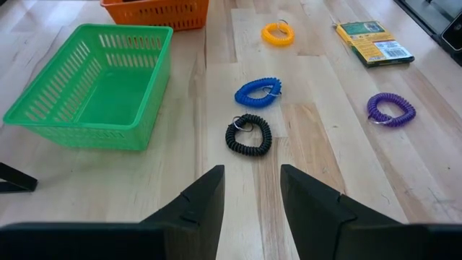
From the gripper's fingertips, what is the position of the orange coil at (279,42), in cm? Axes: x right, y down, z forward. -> (6.0, -15.4, 24.1)
